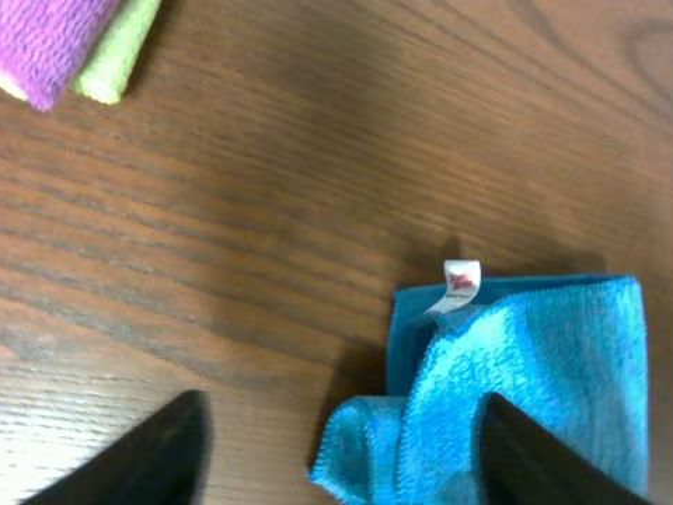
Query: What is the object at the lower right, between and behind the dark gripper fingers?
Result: A folded blue cloth
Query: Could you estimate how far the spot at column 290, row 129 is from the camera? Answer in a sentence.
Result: That's 21.6 centimetres.
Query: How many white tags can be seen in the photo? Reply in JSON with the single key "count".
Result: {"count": 1}
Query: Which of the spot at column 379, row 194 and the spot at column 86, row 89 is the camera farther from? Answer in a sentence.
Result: That's the spot at column 379, row 194.
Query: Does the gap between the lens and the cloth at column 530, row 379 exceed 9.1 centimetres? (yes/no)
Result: yes
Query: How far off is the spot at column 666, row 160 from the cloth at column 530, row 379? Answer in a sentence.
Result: It's about 19.9 centimetres.
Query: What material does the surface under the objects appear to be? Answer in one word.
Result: Wood
